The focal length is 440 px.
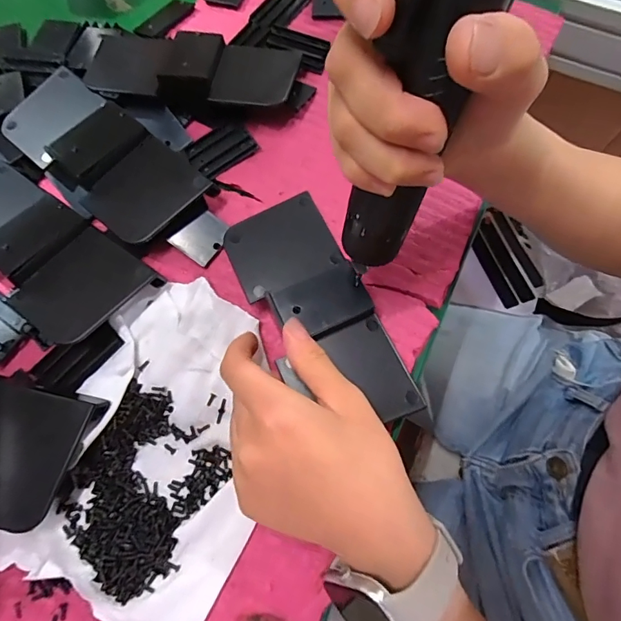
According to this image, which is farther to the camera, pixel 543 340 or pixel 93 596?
pixel 543 340

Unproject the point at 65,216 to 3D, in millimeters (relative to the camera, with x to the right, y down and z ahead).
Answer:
(-167, -66, 303)

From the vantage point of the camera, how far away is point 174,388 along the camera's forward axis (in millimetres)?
293

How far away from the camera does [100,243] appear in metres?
0.302

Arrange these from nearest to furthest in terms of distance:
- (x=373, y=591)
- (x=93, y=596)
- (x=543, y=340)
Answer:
1. (x=373, y=591)
2. (x=93, y=596)
3. (x=543, y=340)

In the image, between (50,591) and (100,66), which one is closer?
(50,591)

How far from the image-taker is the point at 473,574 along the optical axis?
1.484 ft

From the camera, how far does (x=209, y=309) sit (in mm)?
308

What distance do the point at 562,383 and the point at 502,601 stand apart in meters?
0.209

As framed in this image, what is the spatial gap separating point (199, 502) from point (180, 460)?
0.026 metres

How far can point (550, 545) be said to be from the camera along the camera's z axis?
14.32 inches

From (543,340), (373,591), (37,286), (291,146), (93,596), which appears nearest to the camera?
(373,591)

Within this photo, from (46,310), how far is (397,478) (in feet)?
0.764

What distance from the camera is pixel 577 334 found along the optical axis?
50.0cm

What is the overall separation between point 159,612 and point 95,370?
0.140 meters

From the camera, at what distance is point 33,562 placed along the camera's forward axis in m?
0.264

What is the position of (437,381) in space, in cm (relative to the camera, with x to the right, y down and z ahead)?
(15.5, 8.4, 54.4)

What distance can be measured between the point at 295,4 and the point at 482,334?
40.6 cm

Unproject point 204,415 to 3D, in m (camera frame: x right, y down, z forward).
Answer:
(-0.065, 0.064, 0.286)

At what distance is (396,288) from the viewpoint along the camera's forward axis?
1.015 feet

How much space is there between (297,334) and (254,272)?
63 mm

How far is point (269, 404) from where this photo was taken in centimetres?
21.8

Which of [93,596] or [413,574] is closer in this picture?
[413,574]
